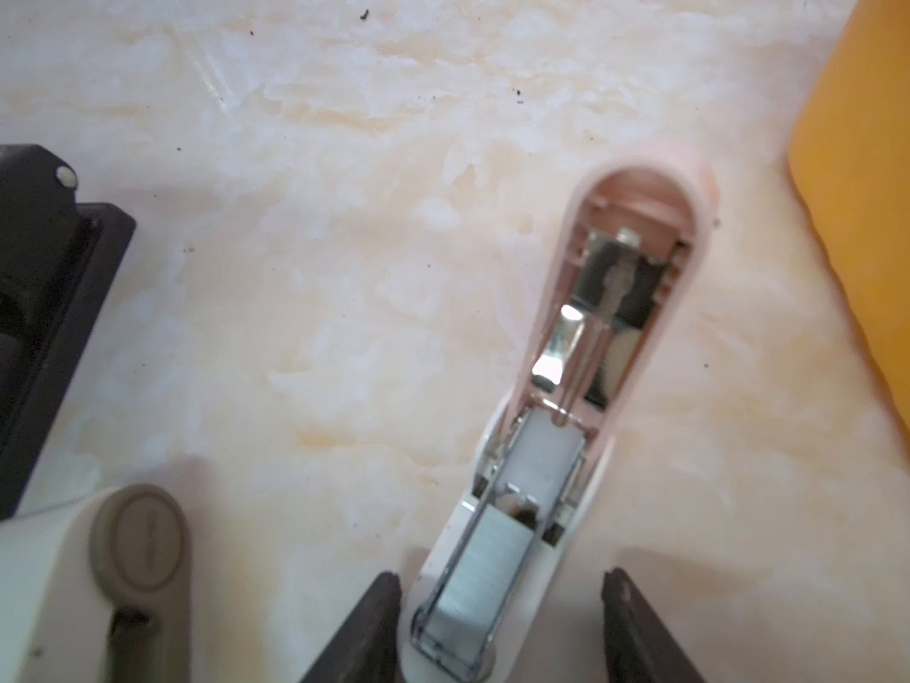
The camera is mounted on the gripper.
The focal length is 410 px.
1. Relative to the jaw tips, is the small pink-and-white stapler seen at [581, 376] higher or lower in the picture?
higher
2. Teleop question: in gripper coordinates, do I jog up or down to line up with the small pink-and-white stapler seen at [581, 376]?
up
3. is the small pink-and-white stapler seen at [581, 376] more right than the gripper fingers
yes
